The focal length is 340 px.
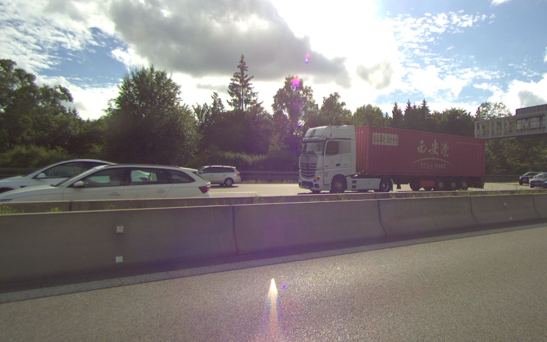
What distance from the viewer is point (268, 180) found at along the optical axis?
30461 mm

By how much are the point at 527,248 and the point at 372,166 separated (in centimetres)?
1449

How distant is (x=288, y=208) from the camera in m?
6.55

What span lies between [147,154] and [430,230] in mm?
30165

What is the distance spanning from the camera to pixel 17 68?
39423 mm

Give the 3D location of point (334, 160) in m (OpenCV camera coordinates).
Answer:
(3.48, -0.58, 19.06)

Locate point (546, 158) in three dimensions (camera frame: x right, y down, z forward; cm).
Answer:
(6301, -285, 7429)

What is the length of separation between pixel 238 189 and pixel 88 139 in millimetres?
41429

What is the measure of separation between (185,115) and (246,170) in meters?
13.9

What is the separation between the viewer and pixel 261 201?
21.5ft

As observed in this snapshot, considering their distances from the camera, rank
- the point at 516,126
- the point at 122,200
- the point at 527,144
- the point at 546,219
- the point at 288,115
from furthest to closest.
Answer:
1. the point at 527,144
2. the point at 288,115
3. the point at 516,126
4. the point at 546,219
5. the point at 122,200

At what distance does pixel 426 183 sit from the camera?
74.9 ft

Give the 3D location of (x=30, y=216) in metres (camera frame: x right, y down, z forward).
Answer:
(-3.23, 0.58, 4.70)

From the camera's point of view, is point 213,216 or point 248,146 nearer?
point 213,216

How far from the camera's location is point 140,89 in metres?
31.8

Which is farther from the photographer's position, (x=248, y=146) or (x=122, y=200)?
(x=248, y=146)

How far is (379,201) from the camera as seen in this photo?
7.66 meters

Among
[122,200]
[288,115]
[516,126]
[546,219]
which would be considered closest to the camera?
[122,200]

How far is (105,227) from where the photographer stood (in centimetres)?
507

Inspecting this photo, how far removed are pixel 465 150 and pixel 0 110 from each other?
44.1 m

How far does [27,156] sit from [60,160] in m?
2.18

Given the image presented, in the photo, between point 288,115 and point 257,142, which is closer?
point 257,142

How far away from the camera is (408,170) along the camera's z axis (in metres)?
22.0
